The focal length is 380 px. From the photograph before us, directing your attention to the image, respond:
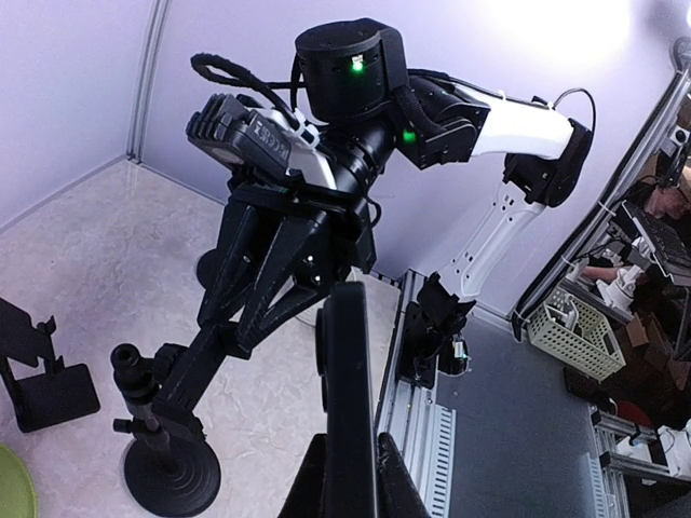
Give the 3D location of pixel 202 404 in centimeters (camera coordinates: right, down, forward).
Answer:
(-18.4, 18.5, 44.2)

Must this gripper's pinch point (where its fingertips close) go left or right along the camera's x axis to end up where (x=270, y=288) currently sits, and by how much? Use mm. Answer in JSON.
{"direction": "left", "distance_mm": 41}

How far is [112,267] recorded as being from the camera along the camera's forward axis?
54.1cm

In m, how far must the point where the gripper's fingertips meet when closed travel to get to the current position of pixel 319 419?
0.433

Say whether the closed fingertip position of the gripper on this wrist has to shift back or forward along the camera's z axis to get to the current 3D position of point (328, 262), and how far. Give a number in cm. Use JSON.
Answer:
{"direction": "forward", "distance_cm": 14.2}

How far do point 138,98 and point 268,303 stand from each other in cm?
80.9

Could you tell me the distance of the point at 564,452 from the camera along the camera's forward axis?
22.98 inches

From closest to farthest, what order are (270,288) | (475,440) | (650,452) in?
1. (270,288)
2. (475,440)
3. (650,452)

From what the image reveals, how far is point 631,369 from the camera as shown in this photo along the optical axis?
2.255m

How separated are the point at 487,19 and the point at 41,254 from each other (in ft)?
2.814

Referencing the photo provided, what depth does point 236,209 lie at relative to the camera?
8.97 inches

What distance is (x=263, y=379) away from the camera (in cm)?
50.9

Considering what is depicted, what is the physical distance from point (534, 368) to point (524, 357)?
0.116 ft

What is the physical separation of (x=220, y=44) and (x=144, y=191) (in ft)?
1.134

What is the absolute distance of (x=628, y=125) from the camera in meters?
0.569

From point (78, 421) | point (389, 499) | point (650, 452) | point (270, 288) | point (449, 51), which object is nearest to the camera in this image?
point (389, 499)

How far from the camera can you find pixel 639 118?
1.813ft

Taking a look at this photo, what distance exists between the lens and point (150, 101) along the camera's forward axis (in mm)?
772

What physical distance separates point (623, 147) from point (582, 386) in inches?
21.23

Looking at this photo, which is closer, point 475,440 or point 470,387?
point 475,440

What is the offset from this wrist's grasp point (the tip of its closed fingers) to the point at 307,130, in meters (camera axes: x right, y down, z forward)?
(-0.022, -0.119, 0.099)

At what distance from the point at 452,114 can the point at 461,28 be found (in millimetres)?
436

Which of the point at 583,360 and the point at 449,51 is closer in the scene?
the point at 449,51

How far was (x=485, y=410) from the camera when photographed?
1.995 feet

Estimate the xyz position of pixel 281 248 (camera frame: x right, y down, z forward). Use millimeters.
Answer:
(-35, -6, 202)

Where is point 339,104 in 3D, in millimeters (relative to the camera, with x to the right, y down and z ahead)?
(-5, -105, 242)

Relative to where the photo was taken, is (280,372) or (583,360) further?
(583,360)
